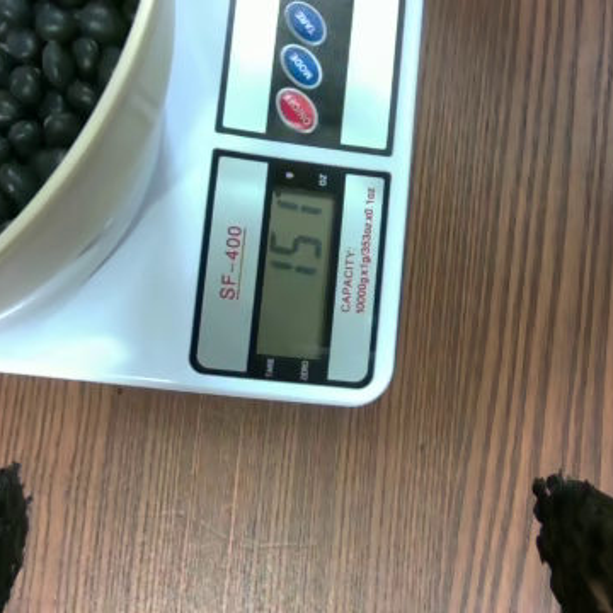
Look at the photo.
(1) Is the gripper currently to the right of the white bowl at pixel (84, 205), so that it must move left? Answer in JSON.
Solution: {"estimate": true}
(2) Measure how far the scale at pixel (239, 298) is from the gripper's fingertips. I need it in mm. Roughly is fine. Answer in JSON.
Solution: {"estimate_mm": 82}
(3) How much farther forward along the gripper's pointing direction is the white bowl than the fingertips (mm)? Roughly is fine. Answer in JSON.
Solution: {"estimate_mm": 28}
